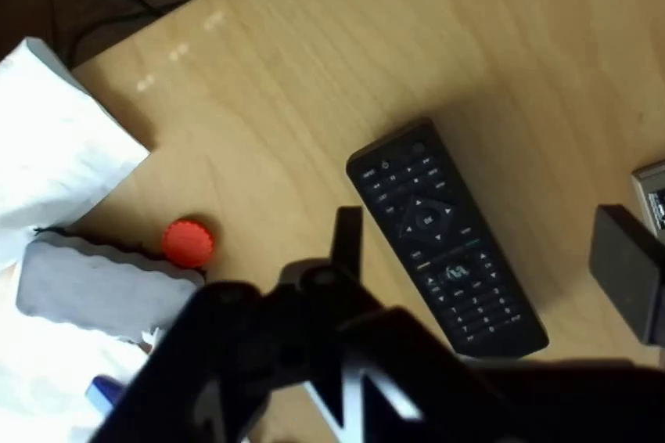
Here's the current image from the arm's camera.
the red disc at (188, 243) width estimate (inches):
1.3
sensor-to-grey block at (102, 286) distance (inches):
13.7
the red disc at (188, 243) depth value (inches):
14.0
